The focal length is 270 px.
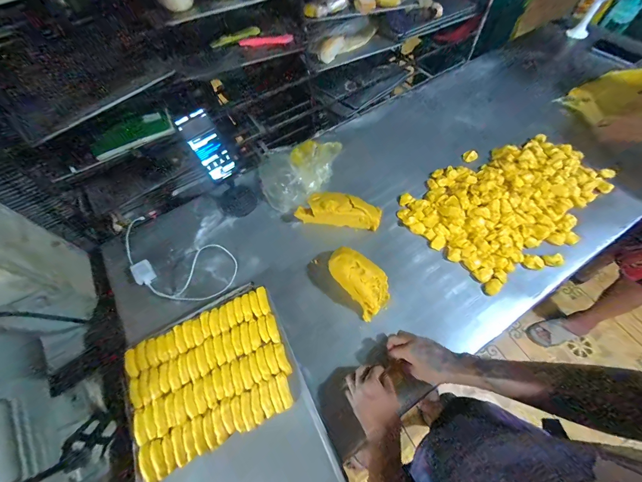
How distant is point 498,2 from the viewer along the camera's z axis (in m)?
1.15

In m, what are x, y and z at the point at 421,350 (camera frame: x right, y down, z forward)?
(0.194, 0.212, 0.530)

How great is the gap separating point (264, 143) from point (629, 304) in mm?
1764

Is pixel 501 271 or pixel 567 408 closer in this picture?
pixel 567 408

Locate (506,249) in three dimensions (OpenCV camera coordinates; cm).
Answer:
(46.3, 2.1, 68.3)

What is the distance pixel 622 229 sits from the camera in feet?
2.25

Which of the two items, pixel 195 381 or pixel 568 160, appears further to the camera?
pixel 568 160

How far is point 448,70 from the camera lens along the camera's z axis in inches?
43.45

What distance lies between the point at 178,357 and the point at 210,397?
112 mm

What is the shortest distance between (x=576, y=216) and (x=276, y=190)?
818 millimetres

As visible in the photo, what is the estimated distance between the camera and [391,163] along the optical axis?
1076mm

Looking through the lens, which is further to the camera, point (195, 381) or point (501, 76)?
point (501, 76)

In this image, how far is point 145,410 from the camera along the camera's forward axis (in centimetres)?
54.2

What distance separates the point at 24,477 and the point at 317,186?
32.13 inches

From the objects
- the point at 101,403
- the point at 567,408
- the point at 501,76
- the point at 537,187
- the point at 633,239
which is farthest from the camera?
the point at 501,76

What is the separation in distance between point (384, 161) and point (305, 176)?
0.44 meters

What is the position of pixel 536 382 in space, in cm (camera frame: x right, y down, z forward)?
(32.6, 21.3, 41.3)

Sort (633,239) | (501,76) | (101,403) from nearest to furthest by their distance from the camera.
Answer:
(101,403) → (633,239) → (501,76)

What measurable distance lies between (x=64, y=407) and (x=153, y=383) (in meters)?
0.20

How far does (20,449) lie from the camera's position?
47.5 centimetres

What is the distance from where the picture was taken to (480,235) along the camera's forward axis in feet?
2.33

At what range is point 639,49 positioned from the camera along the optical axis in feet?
3.52

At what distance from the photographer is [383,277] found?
0.66m
